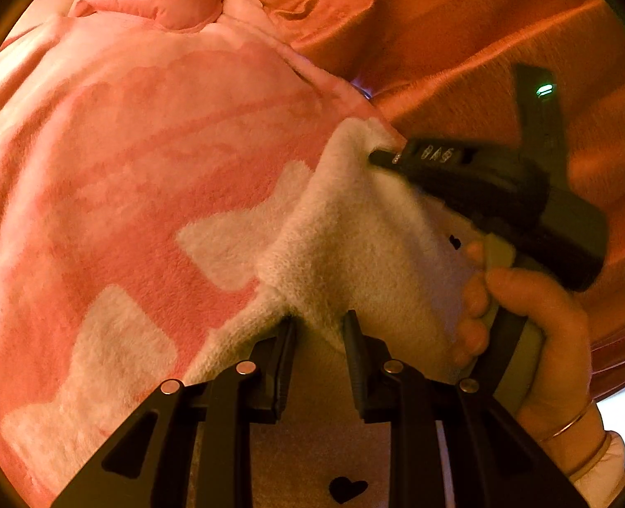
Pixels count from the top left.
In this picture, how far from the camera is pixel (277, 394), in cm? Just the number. 6.8
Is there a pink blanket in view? yes
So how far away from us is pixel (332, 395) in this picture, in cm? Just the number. 10.1
